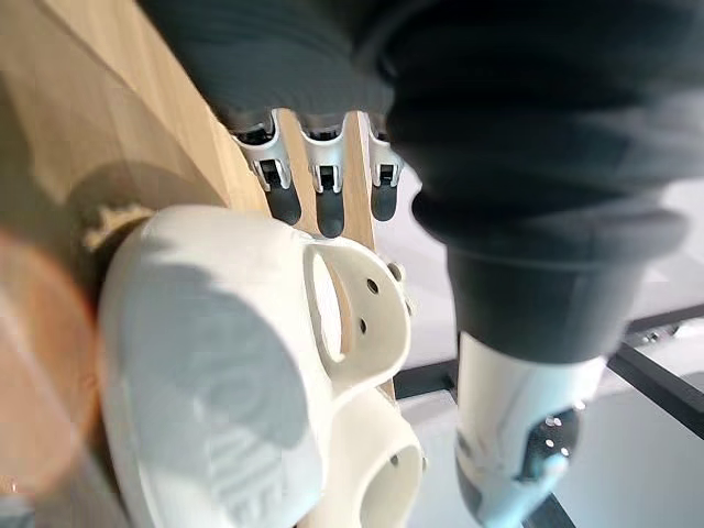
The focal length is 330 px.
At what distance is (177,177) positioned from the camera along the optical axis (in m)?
0.111

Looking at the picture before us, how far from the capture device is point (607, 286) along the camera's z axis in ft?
0.170

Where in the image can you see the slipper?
(243, 373)

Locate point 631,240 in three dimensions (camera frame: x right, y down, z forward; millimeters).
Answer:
(38, -5, 47)

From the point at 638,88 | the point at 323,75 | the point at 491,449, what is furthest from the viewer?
the point at 491,449

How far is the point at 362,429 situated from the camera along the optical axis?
0.615 feet

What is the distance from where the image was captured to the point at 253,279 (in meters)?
0.098

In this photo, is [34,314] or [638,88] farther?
[34,314]

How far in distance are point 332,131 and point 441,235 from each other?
0.207ft

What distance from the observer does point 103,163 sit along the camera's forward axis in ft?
0.269

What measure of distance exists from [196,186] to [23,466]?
91 millimetres

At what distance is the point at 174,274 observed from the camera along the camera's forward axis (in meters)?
0.084

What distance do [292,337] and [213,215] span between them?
4.8cm

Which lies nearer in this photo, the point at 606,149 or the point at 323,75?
the point at 606,149

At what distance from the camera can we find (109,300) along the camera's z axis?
0.258 ft

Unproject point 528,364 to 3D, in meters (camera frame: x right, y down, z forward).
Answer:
(0.034, 0.019, 0.068)

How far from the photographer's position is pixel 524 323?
0.061m
